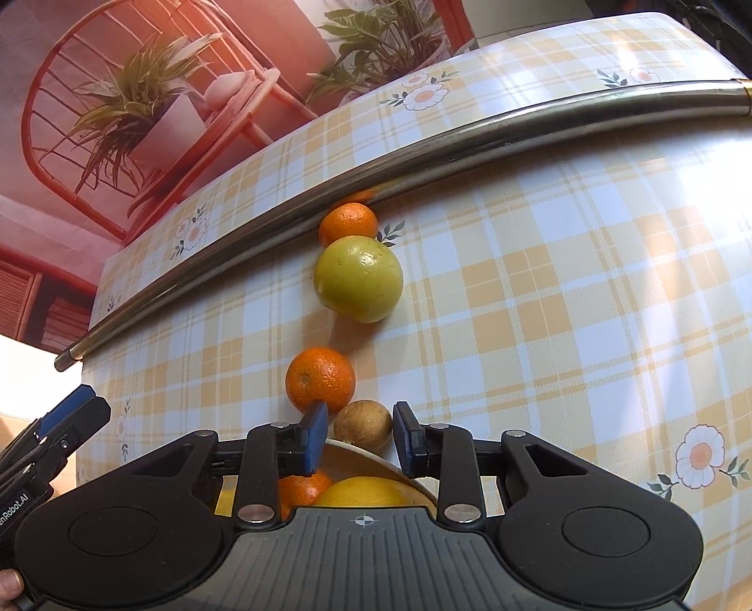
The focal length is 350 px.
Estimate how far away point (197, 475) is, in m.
0.067
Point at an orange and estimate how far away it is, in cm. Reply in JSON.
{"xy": [351, 219], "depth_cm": 19.1}
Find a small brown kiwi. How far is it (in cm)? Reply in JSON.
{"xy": [364, 423], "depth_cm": 16.2}
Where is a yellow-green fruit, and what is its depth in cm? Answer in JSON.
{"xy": [356, 274], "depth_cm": 16.5}
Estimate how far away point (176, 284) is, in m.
0.286
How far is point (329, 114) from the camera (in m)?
0.296
